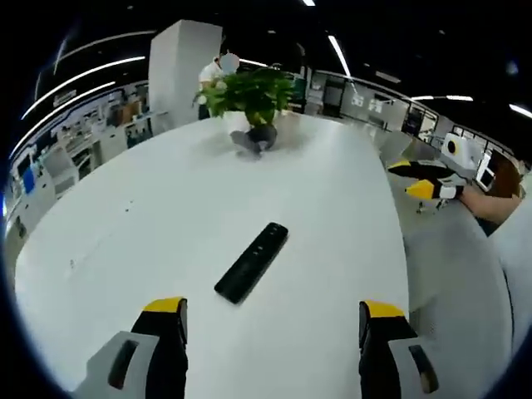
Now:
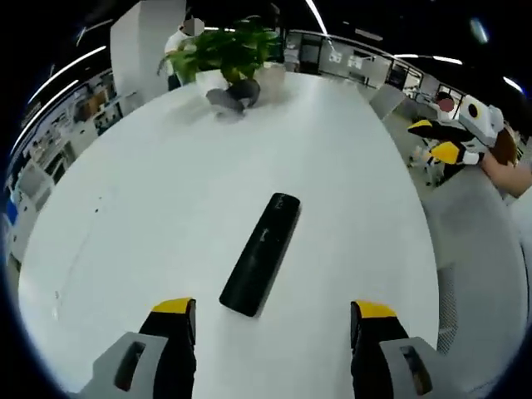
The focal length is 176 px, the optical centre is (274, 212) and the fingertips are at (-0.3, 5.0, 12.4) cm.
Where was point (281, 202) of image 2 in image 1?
[273, 229]
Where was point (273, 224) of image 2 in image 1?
[265, 244]
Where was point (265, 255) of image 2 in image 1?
[256, 264]
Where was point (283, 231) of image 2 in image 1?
[272, 249]
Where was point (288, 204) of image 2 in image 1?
[278, 232]
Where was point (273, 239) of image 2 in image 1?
[262, 254]
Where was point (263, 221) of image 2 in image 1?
[257, 241]
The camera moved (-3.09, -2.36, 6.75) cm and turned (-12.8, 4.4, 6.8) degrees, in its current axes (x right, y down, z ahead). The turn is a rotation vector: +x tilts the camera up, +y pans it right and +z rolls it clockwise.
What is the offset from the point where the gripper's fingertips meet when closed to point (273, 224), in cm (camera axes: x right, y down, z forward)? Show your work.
In image 1: (265, 244)
Lens distortion: small
Without the rotation = (265, 244) rotated by (12.8, -4.4, -6.8) degrees = (253, 206)
Shift in x = 253 − 273 = -20 px
Pixels from centre = 253 − 274 = -21 px
Depth = (focal length × move right − pixels from centre × move ahead) / shift = (176 × (-3.09) − (-21) × 6.75) / (-20) = (-543.84 − (-141.75)) / (-20) = -402.09 / (-20) = 20.1 cm
Right of the camera = (x − centre x) × depth / focal length = (273 − 274) × 20.1 / 176 = -0.1 cm
Down from the camera = (y − centre y) × depth / focal length = (224 − 212) × 20.1 / 176 = 1.4 cm
Offset = (right, down, depth) − fingertips = (-0.1, 1.4, 20.1) − (-0.3, 5.0, 12.4) = (0.2, -3.6, 7.7) cm
Between the fingers? no
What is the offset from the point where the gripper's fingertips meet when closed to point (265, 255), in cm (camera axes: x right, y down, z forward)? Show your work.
In image 1: (256, 264)
Lens distortion: small
Without the rotation = (256, 264) rotated by (12.8, -4.4, -6.8) degrees = (247, 226)
Shift in y = 226 − 255 = -29 px
Pixels from centre = 226 − 212 = 14 px
Depth = (focal length × move down − pixels from centre × move ahead) / shift = (176 × (-2.36) − 14 × 6.75) / (-29) = (-415.36 − 94.5) / (-29) = -509.86 / (-29) = 17.6 cm
Right of the camera = (x − centre x) × depth / focal length = (265 − 274) × 17.6 / 176 = -0.9 cm
Down from the camera = (y − centre y) × depth / focal length = (255 − 212) × 17.6 / 176 = 4.3 cm
Offset = (right, down, depth) − fingertips = (-0.9, 4.3, 17.6) − (-0.3, 5.0, 12.4) = (-0.6, -0.7, 5.2) cm
Between the fingers? no
